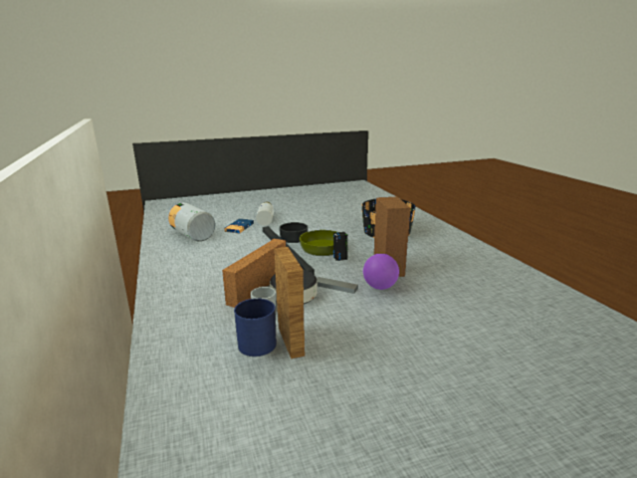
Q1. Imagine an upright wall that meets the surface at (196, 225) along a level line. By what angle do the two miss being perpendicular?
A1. 90°.

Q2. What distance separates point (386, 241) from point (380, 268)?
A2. 0.072 meters.

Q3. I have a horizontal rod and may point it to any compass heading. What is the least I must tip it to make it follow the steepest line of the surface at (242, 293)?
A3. 90°.

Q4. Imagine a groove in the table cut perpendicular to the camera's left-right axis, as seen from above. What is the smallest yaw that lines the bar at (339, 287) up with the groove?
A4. 66°.

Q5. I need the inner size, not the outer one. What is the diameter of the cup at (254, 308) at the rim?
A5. 0.056 meters.

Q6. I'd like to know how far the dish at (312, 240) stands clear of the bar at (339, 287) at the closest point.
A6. 0.113 meters.

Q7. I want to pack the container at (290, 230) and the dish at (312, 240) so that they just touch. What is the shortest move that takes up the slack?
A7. 0.008 meters.

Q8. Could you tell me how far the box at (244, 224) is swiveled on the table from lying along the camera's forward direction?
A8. 19°.

